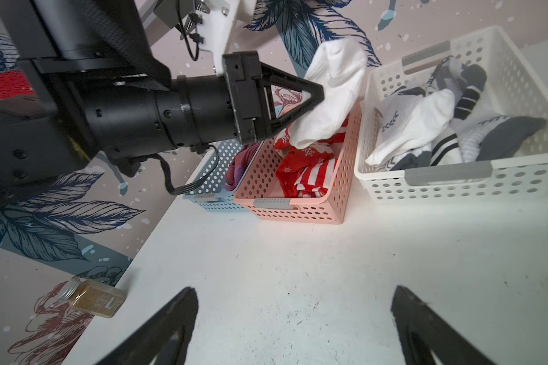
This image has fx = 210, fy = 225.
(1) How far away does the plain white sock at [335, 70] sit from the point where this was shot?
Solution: about 20.4 centimeters
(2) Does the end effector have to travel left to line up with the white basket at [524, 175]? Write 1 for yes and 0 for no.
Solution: 0
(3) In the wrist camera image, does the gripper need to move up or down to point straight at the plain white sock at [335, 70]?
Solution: up
